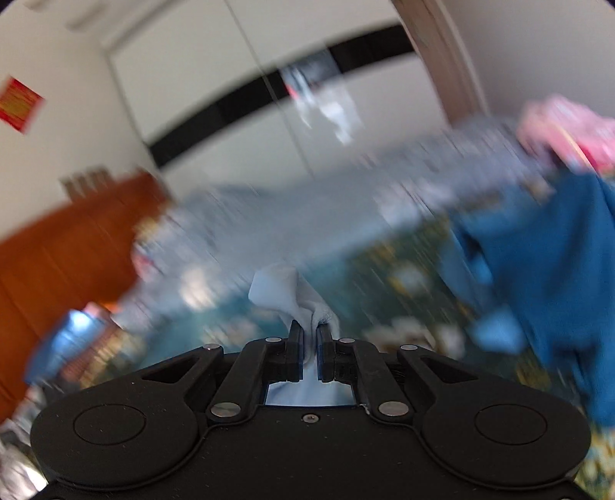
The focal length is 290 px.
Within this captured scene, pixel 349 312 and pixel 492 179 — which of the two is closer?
pixel 349 312

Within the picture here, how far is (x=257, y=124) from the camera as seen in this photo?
5.923ft

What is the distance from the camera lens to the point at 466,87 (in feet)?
8.880

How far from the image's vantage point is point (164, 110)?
5.809 ft

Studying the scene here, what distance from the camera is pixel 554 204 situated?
0.208m

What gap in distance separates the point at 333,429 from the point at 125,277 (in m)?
1.537

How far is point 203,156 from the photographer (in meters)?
1.923

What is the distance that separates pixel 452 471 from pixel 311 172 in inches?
78.77

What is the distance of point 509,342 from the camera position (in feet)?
0.788

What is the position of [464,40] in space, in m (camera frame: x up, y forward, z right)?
(2.475, 2.212, 1.738)

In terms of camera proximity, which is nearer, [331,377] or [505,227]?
[331,377]

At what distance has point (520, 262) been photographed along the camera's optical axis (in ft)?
0.680

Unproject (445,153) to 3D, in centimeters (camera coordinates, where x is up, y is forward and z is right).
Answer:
(33.1, 80.2, 42.4)

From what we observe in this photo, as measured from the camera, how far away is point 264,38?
1517 mm

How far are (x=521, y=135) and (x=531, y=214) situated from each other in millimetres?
560

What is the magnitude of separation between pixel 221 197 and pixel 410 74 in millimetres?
1481

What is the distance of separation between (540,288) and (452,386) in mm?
190

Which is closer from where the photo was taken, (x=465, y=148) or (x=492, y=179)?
(x=492, y=179)

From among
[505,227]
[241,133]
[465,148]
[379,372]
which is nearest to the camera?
[379,372]

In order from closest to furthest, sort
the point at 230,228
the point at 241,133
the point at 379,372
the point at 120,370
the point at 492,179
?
the point at 379,372 → the point at 492,179 → the point at 120,370 → the point at 230,228 → the point at 241,133

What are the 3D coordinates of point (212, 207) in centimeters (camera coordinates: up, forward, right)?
(26.8, 146.3, -53.5)

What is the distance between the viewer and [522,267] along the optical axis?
0.661ft

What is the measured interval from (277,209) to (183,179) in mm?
1203
